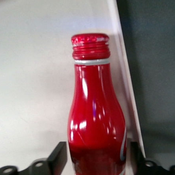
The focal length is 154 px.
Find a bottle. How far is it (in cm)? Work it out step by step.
Location: (96, 127)
Edges: (69, 112), (122, 112)
Size in pixels = 122 - 69 = 53 px
Real size ≈ 4.5 cm
Depth = focal length · real size / size in pixels = 154 · 4.5 / 53 = 13.1 cm
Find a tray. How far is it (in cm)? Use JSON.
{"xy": [25, 79], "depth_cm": 17.6}
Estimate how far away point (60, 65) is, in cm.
16.1
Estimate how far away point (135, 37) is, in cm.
13.6
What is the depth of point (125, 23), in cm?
13.5
